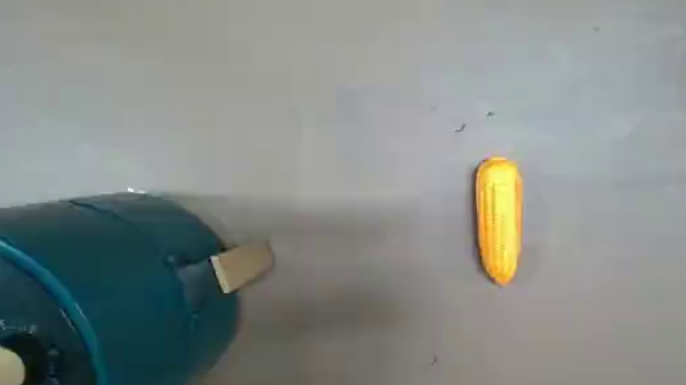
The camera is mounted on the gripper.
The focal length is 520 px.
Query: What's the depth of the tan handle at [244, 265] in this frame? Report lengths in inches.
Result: 19.7 in
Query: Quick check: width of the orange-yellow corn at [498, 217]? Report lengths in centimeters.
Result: 4.8 cm
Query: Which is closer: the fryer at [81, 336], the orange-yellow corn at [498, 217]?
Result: the fryer
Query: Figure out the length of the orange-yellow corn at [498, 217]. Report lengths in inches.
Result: 5.3 in
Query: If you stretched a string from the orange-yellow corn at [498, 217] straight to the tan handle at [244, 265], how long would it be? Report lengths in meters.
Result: 0.260 m
